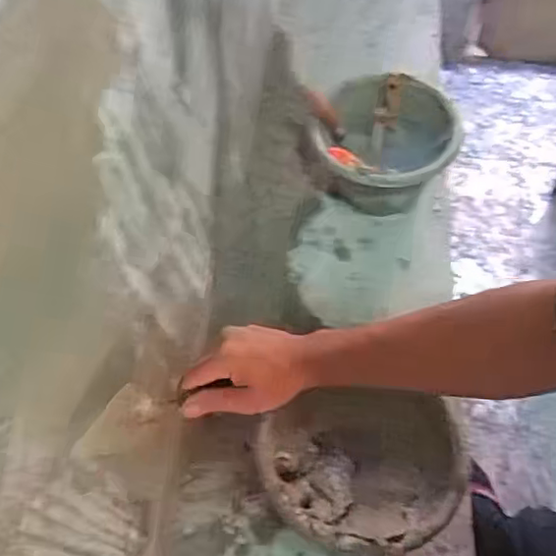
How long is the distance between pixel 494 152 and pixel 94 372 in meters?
1.643

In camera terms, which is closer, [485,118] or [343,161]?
[343,161]

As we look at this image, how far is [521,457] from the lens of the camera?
1.416 metres

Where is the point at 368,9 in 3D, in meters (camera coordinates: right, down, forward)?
(0.209, -0.617, 1.372)

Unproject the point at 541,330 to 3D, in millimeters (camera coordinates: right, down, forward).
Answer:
(227, 45, 514)

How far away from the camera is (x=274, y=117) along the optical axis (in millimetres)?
1249

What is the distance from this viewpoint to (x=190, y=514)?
855 mm

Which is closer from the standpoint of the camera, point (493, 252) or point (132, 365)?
point (132, 365)

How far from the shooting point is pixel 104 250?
0.609 meters

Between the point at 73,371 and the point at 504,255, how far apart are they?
143.3 centimetres

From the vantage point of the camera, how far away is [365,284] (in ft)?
3.512

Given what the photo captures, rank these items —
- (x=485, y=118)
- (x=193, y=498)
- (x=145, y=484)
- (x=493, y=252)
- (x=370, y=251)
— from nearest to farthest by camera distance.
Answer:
1. (x=145, y=484)
2. (x=193, y=498)
3. (x=370, y=251)
4. (x=493, y=252)
5. (x=485, y=118)

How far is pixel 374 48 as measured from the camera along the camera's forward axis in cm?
140.7

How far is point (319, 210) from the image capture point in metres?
1.118

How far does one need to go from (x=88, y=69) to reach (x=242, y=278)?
1.848 feet

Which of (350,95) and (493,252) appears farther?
(493,252)

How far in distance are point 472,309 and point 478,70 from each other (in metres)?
1.776

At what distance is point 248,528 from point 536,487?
0.838 m

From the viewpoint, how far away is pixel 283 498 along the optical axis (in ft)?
2.355

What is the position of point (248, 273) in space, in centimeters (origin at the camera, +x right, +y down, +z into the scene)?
(-5.4, -0.8, 108.3)

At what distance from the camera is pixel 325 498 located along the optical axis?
0.751m

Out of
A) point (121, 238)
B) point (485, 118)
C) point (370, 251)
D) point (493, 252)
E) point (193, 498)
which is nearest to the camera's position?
point (121, 238)

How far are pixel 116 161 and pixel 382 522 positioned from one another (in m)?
0.523
